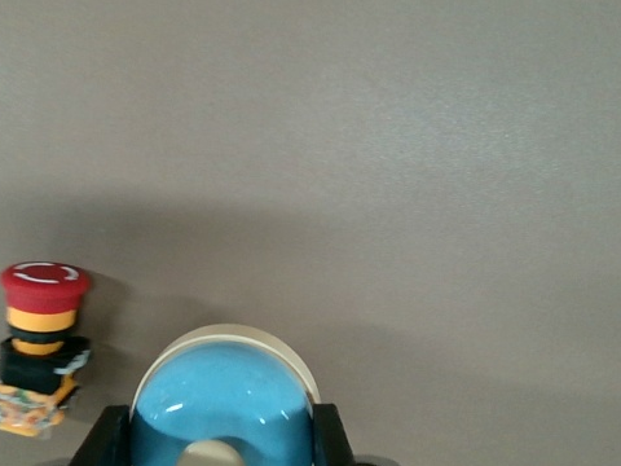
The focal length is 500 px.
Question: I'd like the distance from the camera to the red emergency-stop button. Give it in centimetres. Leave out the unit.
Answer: 21.9

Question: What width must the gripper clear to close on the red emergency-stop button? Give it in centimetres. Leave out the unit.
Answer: 3.6

